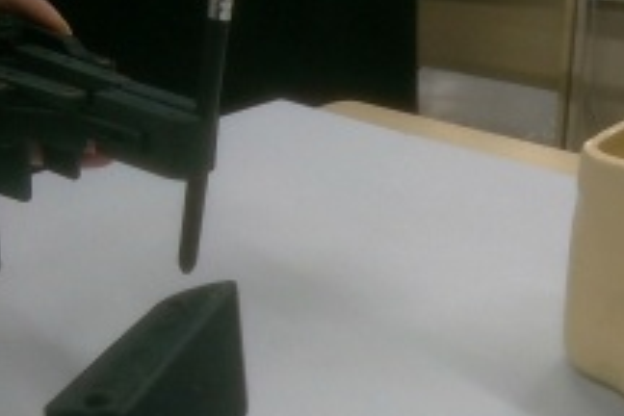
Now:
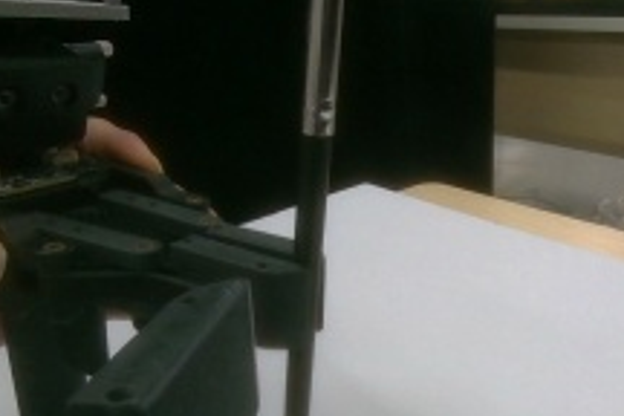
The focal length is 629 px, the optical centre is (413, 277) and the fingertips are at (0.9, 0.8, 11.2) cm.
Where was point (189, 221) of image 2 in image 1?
[103, 76]
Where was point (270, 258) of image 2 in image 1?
[176, 110]
